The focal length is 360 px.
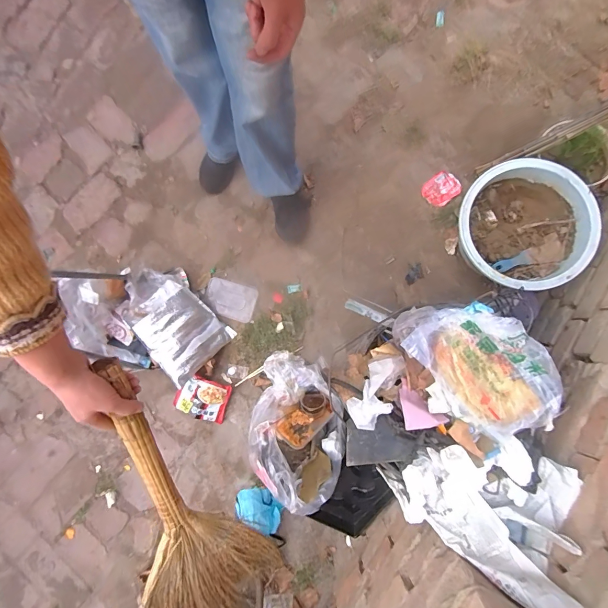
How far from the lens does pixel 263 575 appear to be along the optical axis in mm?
929

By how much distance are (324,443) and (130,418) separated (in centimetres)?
50.5

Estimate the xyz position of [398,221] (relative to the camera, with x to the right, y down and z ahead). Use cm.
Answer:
(29.3, -25.6, 110.5)

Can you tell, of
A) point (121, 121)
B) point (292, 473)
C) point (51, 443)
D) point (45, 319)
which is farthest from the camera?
point (121, 121)

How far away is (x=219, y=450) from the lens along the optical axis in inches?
41.14

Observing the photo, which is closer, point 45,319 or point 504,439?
point 45,319

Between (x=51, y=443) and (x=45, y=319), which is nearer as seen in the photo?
(x=45, y=319)

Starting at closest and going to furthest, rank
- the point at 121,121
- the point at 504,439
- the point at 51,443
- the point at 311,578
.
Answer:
the point at 504,439 < the point at 311,578 < the point at 51,443 < the point at 121,121

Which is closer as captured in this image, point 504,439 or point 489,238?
point 504,439

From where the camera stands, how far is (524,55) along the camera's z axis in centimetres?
106.8

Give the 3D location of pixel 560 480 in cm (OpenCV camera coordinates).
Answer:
(45.8, 31.5, 63.6)

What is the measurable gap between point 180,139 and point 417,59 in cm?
79.7

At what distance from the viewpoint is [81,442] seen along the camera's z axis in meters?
1.05

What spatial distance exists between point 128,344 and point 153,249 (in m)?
0.31

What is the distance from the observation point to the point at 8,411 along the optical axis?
107.2 cm

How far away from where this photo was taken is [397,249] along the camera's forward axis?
3.596 feet

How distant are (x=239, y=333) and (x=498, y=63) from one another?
1.14m

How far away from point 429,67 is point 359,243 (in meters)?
0.59

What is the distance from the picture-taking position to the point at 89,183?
1.17m

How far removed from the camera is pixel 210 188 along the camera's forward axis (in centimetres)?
112.6

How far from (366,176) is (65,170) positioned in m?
0.98

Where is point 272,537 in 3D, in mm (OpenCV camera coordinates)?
(-86, 632, 965)

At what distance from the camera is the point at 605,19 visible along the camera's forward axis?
102.7 centimetres
